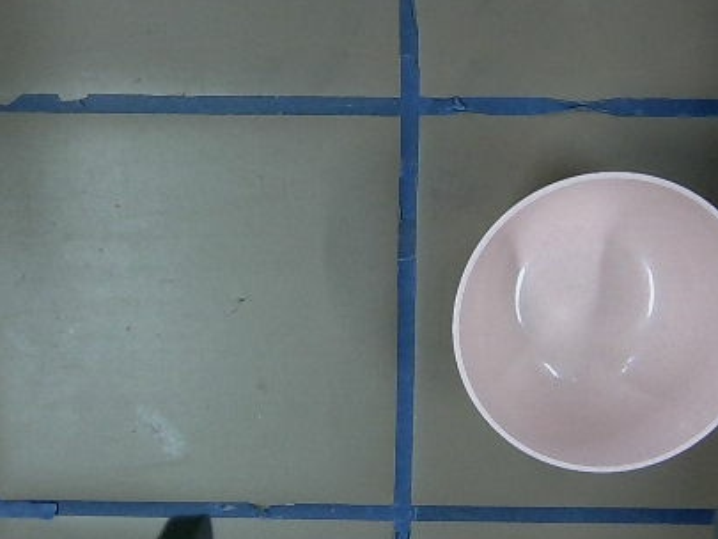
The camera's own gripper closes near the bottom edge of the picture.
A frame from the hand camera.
From the end effector fingertips to the bowl at (610, 323) it is 32cm.
